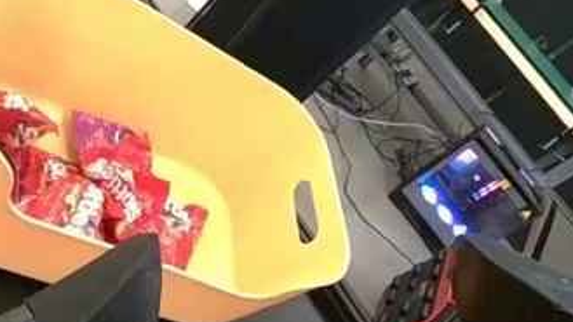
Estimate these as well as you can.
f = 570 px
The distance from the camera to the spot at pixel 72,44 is 41 centimeters.
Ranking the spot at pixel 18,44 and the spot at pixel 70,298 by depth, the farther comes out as the spot at pixel 18,44.
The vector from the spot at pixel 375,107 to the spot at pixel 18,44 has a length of 297 centimeters.
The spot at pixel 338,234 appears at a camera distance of 41 centimeters.
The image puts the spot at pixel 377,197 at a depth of 273 centimeters.
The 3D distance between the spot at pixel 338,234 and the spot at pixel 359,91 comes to 288 centimeters.
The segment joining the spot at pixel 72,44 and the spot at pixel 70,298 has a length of 38 centimeters.
